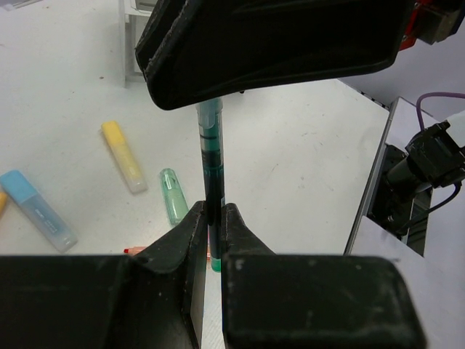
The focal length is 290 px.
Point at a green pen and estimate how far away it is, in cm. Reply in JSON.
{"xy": [175, 201], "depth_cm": 38.2}
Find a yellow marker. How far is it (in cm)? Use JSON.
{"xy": [115, 138], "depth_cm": 40.4}
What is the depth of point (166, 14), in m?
0.093
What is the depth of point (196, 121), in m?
0.484
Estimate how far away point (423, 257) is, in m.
0.470
